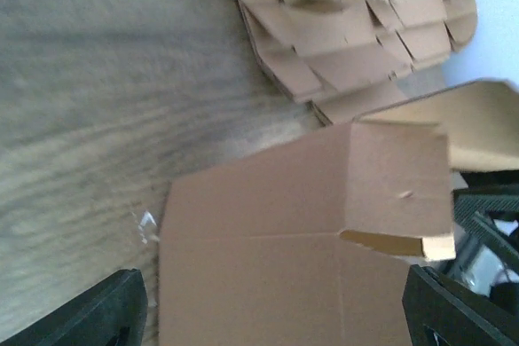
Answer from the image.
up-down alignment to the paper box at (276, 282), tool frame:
5 cm down.
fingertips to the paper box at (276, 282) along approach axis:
5 cm.
